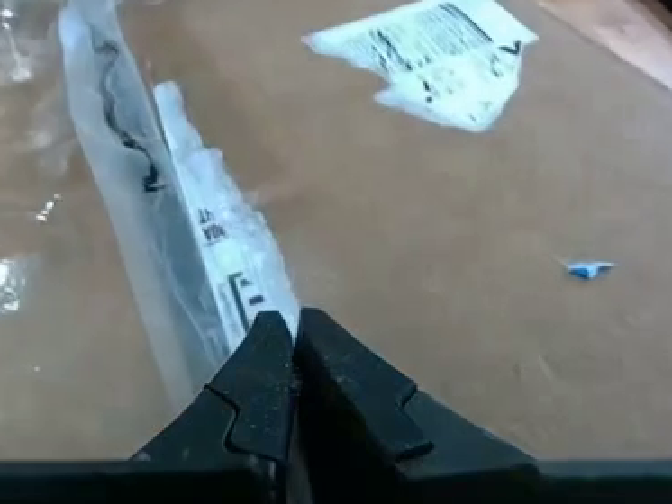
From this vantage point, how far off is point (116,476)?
3.4 cm.
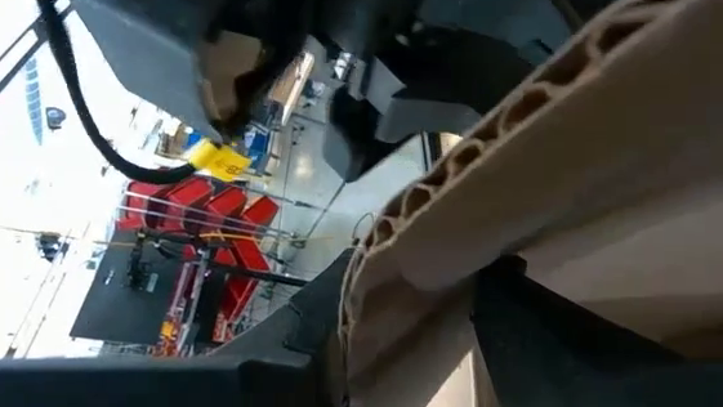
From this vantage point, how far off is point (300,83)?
255.0 cm.
